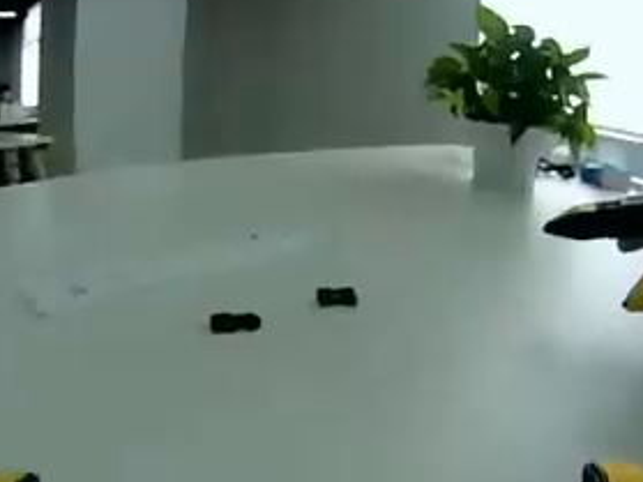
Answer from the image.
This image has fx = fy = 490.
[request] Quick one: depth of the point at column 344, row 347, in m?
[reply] 0.296
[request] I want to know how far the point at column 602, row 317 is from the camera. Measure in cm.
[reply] 34.8
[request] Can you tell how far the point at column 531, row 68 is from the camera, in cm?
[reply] 85.8
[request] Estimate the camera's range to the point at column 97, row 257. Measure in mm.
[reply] 425
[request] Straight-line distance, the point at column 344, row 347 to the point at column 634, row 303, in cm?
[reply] 18.3
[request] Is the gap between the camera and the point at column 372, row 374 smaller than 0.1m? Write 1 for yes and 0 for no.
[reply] 0
